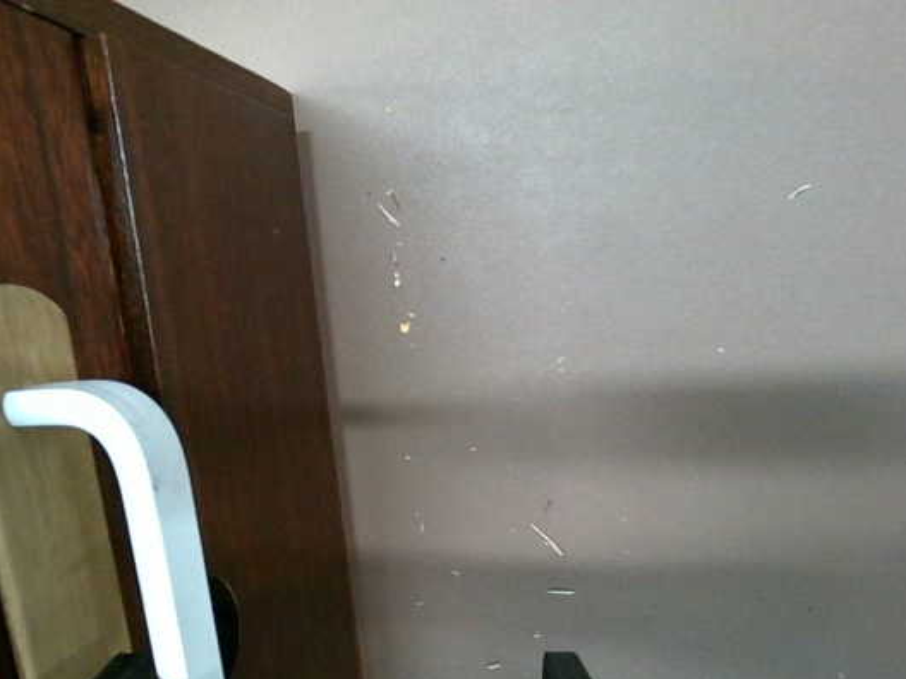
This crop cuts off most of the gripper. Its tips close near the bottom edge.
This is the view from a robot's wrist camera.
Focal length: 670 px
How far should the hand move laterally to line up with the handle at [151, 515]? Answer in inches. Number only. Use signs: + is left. 1.4
